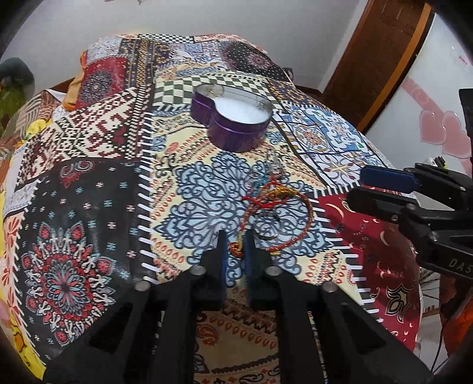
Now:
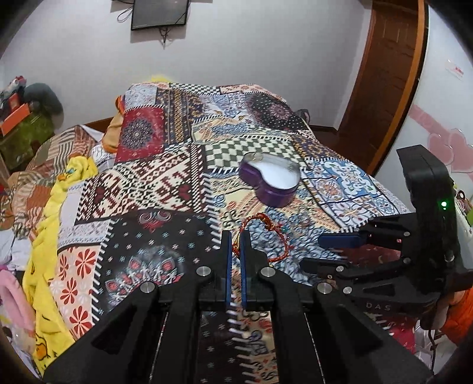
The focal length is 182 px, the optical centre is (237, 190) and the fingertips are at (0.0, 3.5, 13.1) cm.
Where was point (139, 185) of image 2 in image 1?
[71, 134]
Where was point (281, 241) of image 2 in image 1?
[235, 201]
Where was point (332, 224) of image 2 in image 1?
[314, 178]
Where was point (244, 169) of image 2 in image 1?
[194, 101]
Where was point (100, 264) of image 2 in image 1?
[19, 234]
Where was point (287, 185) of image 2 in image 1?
[251, 120]
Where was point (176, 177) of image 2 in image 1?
[114, 120]
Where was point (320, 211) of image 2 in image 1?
[297, 161]
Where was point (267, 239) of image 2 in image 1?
[213, 197]
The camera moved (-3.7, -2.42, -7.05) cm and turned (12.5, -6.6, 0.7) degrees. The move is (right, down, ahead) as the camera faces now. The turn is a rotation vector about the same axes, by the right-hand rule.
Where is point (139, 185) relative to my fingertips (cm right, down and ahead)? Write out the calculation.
Same point in image 1: (71, 134)
Lens distortion: too large to triangulate
Depth ~ 25.0 cm
Right of the camera ~ -15.0 cm
Down from the camera ~ -0.7 cm
From the fingertips = (right, down, depth) - fingertips = (-15.0, -0.7, 25.0) - (0.0, 3.5, 13.1) = (-15.0, -4.2, 11.9) cm
Between the fingers? no
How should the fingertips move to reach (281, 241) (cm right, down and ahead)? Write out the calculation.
Same point in image 1: (235, 201)
Lens distortion: too large to triangulate
Depth ~ 20.5 cm
Right of the camera ~ 5.3 cm
Down from the camera ~ 6.1 cm
From the fingertips = (right, down, depth) - fingertips = (5.3, 6.1, 20.5) - (0.0, 3.5, 13.1) = (5.3, 2.6, 7.4) cm
Between the fingers? no
